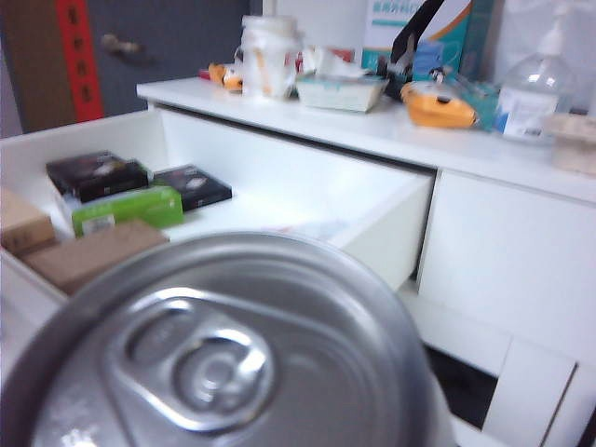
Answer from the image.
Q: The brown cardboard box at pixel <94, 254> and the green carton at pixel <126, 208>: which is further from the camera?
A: the green carton
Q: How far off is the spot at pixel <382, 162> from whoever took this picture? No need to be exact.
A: approximately 579 millimeters
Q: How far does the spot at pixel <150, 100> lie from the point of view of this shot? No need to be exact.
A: approximately 805 millimeters
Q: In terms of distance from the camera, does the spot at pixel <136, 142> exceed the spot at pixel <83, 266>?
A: yes
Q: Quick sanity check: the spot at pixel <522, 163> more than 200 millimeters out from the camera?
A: yes
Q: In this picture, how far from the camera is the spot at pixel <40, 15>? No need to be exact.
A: approximately 1770 millimeters
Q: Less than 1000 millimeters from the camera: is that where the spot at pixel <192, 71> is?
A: no
